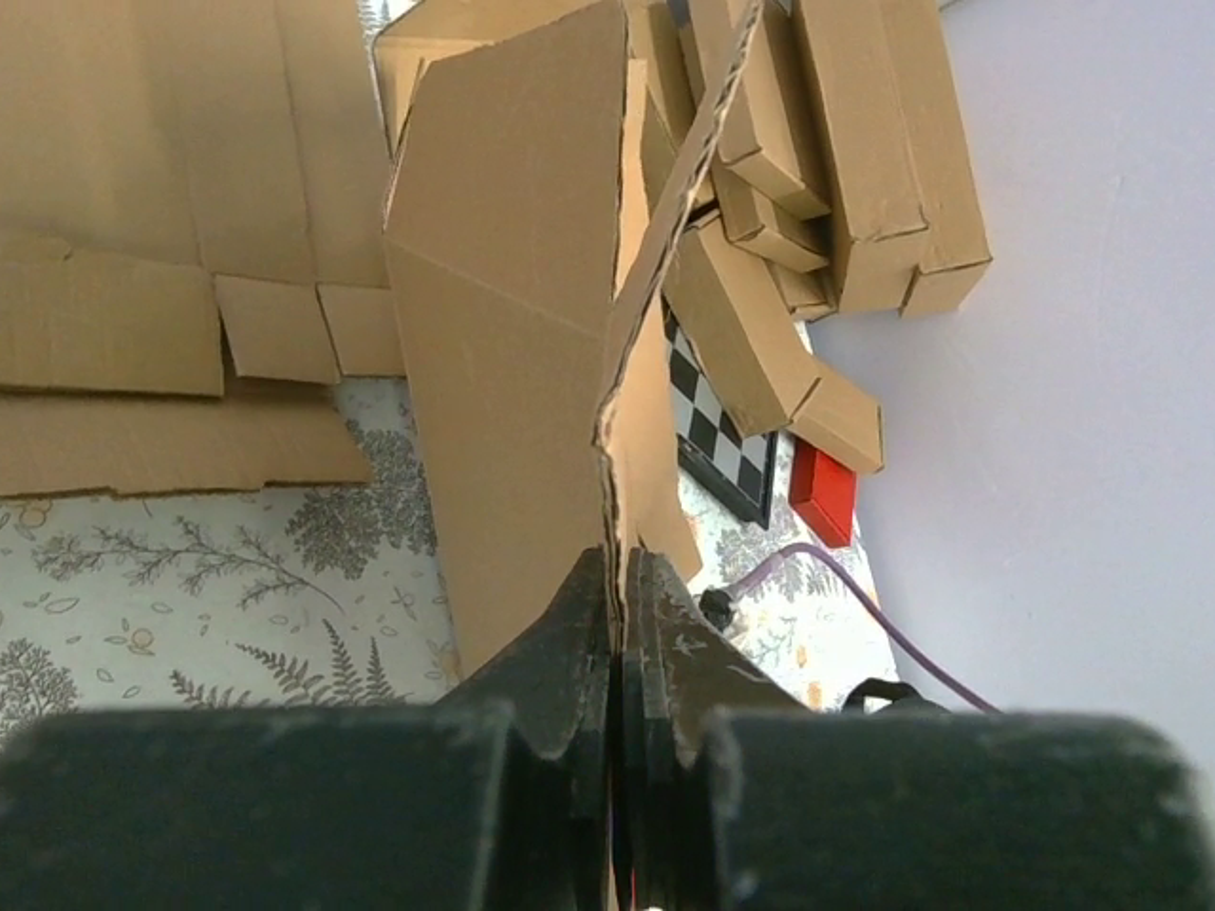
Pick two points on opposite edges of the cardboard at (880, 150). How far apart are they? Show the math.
Actual size ≈ 7.0 cm
Endpoints: (826, 157), (914, 147)
Apparent size = √((914 - 826)² + (157 - 147)²) = 89 px
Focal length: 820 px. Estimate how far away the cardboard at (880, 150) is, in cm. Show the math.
Distance from the camera = focal length × actual size / apparent size = 820 × 7.0 / 89 = 64.5 cm
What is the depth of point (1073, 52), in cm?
77.8
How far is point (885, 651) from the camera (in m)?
0.88
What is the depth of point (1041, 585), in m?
0.82
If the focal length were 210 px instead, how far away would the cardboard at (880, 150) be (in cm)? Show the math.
Distance from the camera = focal length × actual size / apparent size = 210 × 7.0 / 89 = 16.5 cm
